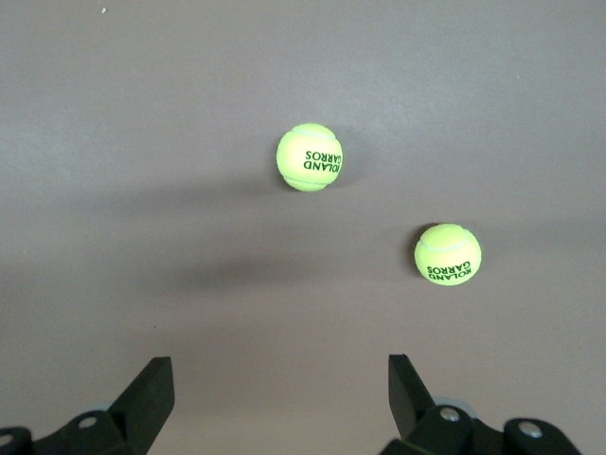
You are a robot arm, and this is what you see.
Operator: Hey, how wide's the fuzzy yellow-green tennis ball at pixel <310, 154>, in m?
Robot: I'd estimate 0.065 metres.
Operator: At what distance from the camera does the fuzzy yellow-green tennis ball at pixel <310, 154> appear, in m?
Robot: Estimated at 0.346 metres.
